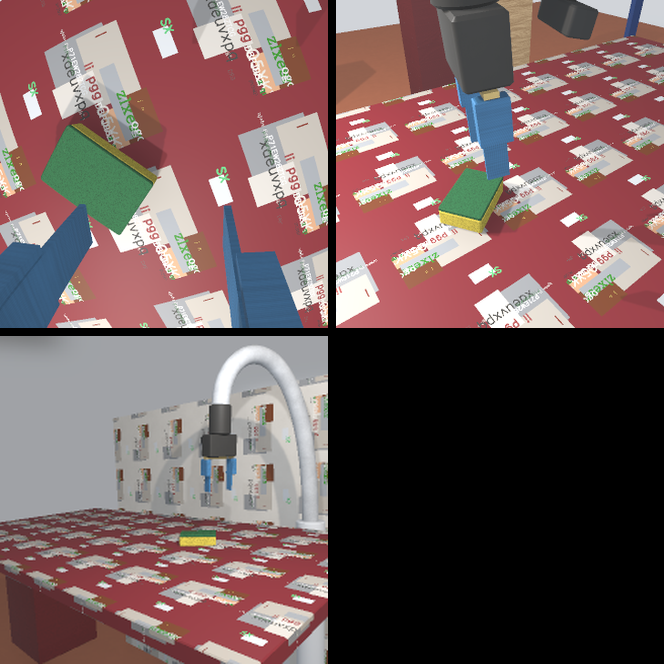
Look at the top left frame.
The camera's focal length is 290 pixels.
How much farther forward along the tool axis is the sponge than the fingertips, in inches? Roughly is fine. 4 inches.
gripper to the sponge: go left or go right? Left.
